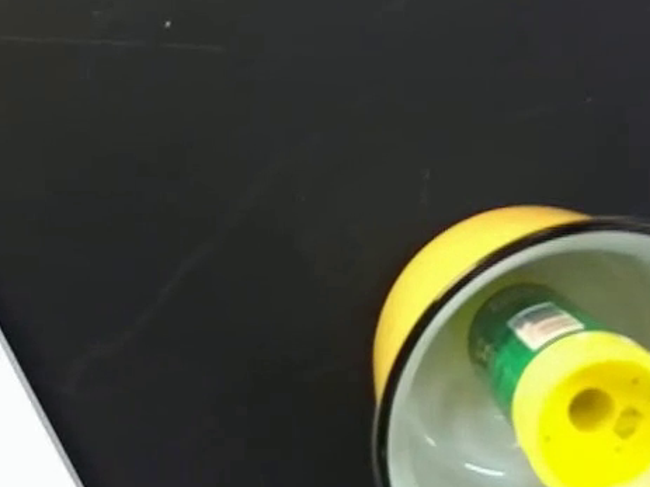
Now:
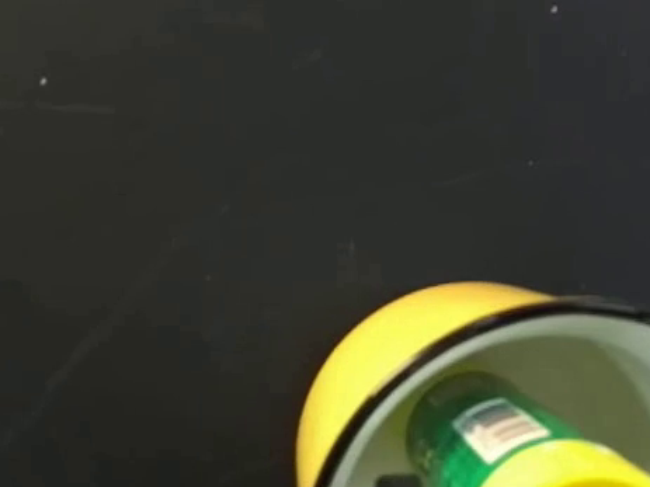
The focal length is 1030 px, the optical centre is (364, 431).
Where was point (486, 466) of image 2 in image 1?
[530, 353]
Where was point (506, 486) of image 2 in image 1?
[544, 369]
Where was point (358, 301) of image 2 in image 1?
[433, 221]
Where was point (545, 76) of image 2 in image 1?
[603, 22]
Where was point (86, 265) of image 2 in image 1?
[199, 185]
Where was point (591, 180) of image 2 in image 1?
[642, 116]
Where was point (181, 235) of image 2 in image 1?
[280, 160]
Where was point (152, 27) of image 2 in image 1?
out of view
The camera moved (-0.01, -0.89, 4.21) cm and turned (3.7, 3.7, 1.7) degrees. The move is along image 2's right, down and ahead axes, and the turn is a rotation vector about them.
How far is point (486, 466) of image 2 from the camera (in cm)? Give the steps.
Same point in image 1: (530, 353)
Lens distortion: small
Without the rotation = (530, 353) rotated by (-3.7, -3.7, -1.7) degrees = (461, 416)
Parallax in y = 416 − 466 = -50 px
Pixels from centre = 416 − 431 = -15 px
Depth = (focal length × move down − pixels from centre × move ahead) ÷ parallax = (1030 × (-0.89) − (-15) × 4.21) ÷ (-50) = (-916.7 − (-63.15)) ÷ (-50) = -853.55 ÷ (-50) = 17.1 cm
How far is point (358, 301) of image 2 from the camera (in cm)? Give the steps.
Same point in image 1: (433, 221)
Lens distortion: small
Without the rotation = (433, 221) rotated by (-3.7, -3.7, -1.7) degrees = (361, 289)
Parallax in y = 289 − 301 = -12 px
Pixels from centre = 289 − 431 = -142 px
Depth = (focal length × move down − pixels from centre × move ahead) ÷ parallax = (1030 × (-0.89) − (-142) × 4.21) ÷ (-12) = (-916.7 − (-597.82)) ÷ (-12) = -318.88 ÷ (-12) = 26.6 cm
